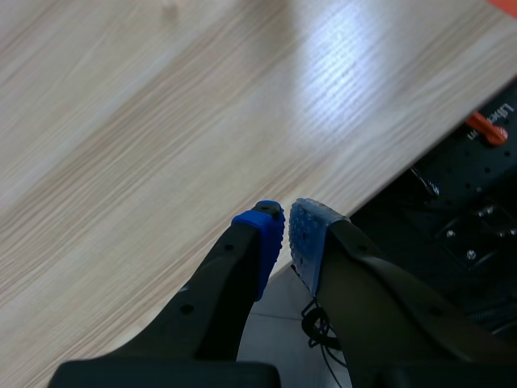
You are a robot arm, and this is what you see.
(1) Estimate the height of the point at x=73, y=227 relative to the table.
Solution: about 0.0 centimetres
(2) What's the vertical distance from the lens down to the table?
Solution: about 21.4 centimetres
